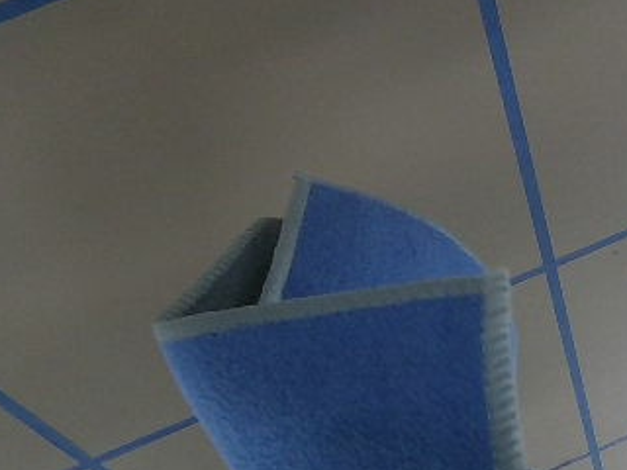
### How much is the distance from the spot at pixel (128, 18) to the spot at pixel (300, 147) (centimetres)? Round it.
roughly 14 cm

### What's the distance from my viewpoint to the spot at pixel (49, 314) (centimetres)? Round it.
roughly 62 cm

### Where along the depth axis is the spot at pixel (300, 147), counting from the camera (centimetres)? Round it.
roughly 56 cm

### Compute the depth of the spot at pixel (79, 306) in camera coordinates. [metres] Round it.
roughly 0.62 m

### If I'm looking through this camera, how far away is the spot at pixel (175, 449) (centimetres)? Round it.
roughly 78 cm

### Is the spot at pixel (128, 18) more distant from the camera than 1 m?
no

